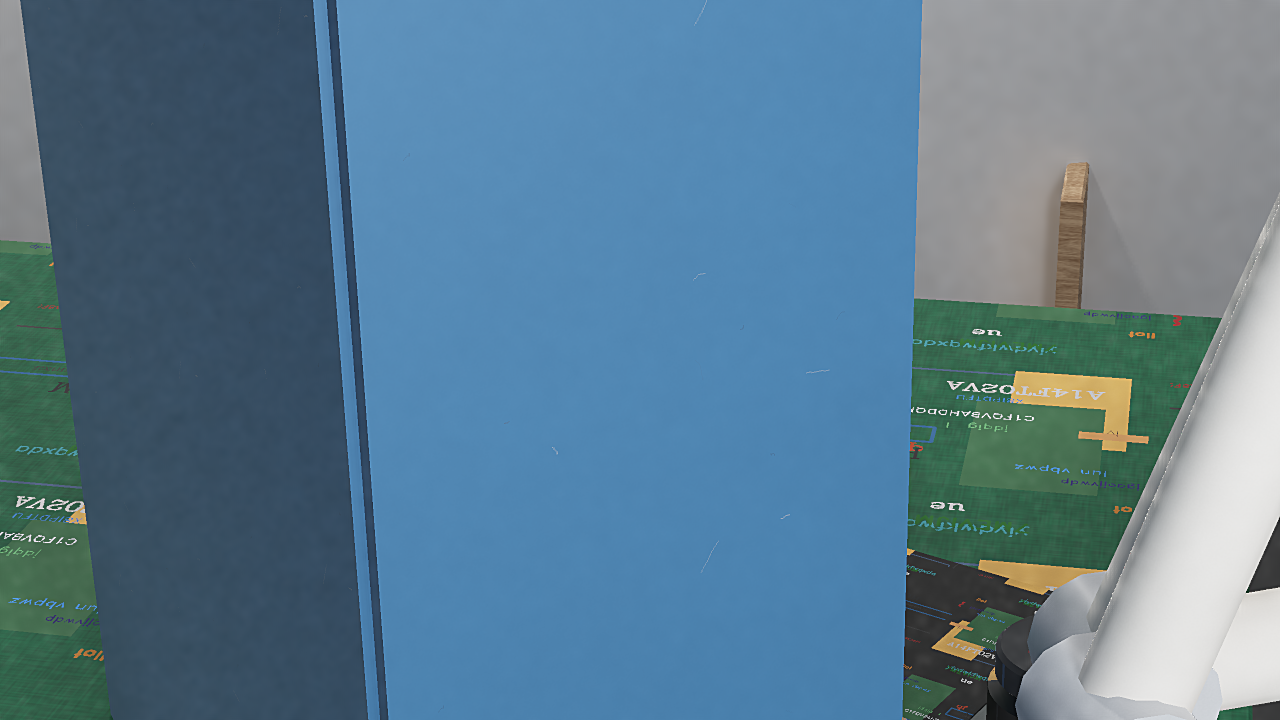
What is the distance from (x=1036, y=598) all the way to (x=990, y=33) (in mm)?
2391

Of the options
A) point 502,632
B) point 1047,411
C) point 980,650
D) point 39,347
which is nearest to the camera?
point 502,632

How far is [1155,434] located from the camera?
4.599 ft

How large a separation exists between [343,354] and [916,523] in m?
0.712

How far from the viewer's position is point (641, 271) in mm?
657

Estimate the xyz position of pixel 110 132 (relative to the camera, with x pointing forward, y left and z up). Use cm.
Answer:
(87.3, 19.4, 8.3)

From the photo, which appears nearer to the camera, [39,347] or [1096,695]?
[1096,695]

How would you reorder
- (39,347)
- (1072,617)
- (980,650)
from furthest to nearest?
(39,347) > (980,650) > (1072,617)

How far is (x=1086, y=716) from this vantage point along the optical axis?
0.854m

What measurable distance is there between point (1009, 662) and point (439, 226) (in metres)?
0.444

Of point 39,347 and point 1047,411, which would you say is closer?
point 1047,411

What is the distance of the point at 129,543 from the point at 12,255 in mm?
764

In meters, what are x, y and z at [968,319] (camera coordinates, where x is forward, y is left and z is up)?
(1.567, -0.216, 0.027)

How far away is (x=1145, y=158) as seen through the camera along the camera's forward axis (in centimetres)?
359.4

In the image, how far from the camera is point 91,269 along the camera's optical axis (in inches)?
37.90

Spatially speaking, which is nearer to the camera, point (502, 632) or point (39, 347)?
point (502, 632)

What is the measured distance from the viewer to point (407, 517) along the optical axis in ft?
2.146

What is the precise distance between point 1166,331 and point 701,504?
909 millimetres

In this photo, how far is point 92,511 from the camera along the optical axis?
1.077 m

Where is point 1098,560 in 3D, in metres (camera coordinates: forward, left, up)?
(1.262, -0.243, -0.106)

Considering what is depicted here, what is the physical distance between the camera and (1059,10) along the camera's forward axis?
348.0 centimetres

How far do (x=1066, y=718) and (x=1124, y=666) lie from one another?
30mm

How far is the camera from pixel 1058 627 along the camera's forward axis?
926mm
